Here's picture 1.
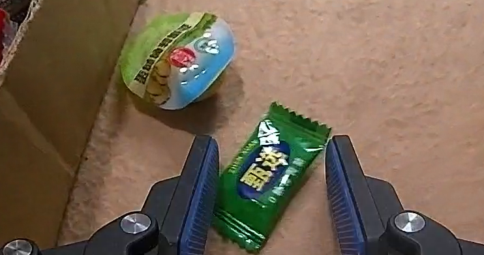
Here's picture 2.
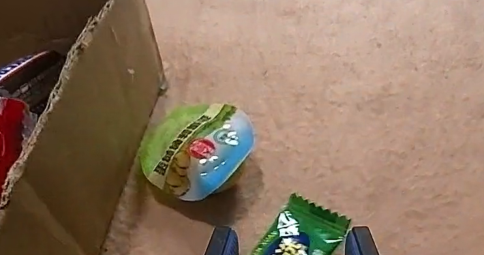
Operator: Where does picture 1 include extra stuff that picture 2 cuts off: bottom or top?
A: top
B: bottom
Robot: B
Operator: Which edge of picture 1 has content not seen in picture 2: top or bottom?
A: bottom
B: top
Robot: A
